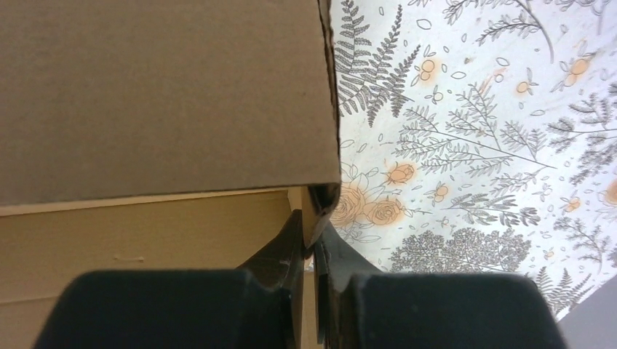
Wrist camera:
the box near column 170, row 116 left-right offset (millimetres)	left 27
